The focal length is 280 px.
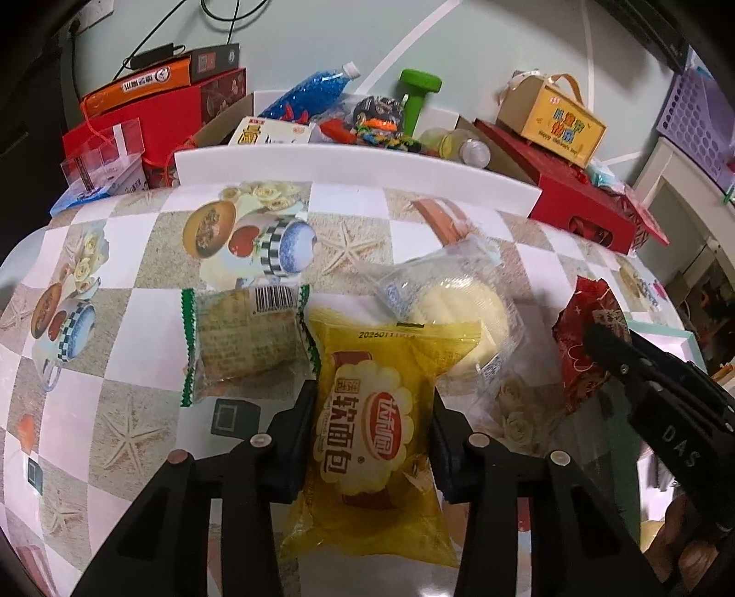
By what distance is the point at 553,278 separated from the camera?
0.22 m

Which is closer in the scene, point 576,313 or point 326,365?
point 326,365

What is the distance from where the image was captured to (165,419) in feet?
0.37

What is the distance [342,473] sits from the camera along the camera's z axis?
0.07 m

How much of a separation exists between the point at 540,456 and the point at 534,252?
0.18m

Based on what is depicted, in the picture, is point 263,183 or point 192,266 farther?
point 263,183

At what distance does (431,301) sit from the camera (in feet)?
0.46

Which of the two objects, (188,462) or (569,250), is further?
(569,250)

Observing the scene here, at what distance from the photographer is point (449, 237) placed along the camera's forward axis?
21.1 cm

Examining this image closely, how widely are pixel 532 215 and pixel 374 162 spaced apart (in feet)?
0.82

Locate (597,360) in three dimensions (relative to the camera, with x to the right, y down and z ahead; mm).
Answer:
(131, 25, 119)

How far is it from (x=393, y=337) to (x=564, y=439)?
15.0 centimetres

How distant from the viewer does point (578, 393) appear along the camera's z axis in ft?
0.44

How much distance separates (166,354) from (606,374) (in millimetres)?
256

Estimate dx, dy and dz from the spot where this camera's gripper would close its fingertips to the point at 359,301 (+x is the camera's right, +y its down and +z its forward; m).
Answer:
(-0.004, -0.044, 0.041)

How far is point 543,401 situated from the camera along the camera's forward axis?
0.510ft

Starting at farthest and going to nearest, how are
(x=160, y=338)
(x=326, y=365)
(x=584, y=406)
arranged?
(x=584, y=406) → (x=160, y=338) → (x=326, y=365)

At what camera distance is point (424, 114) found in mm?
436

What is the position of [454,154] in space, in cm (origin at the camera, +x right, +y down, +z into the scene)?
(12.3, -22.5, 33.3)

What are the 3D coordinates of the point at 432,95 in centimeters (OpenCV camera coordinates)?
(12.6, -42.2, 40.9)

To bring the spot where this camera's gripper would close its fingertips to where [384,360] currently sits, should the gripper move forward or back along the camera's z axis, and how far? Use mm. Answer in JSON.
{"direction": "back", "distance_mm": 39}

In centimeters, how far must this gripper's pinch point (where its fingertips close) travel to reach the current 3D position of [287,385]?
4.0

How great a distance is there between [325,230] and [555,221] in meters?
0.36

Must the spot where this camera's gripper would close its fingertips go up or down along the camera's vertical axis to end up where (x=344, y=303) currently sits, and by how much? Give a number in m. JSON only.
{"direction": "up", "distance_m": 0.042}

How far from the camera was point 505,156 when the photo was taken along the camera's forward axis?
32.8cm

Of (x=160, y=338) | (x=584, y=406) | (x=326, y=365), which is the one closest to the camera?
(x=326, y=365)
